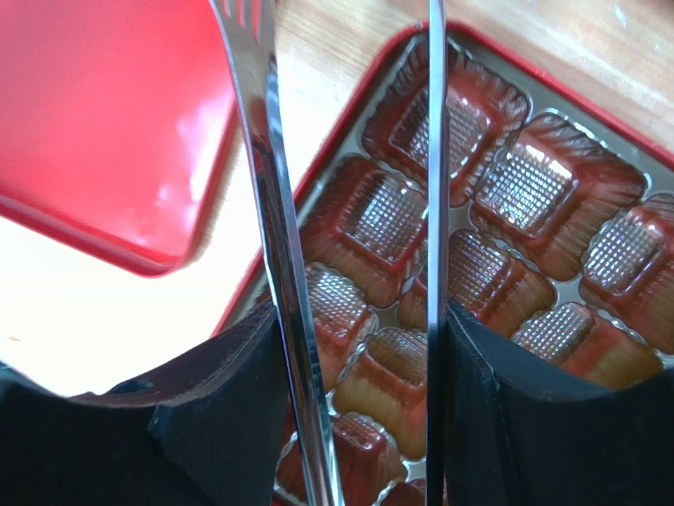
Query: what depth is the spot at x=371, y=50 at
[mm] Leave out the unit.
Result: 189
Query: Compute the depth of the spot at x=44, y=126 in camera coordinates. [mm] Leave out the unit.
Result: 227
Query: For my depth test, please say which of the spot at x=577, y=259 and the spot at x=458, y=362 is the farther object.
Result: spot at x=577, y=259
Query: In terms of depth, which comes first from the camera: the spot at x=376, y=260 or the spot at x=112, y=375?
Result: spot at x=376, y=260
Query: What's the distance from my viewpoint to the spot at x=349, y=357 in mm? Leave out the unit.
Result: 173
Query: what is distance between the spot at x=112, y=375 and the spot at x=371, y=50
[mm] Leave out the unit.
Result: 212
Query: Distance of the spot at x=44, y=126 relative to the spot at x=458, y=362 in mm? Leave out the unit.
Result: 230
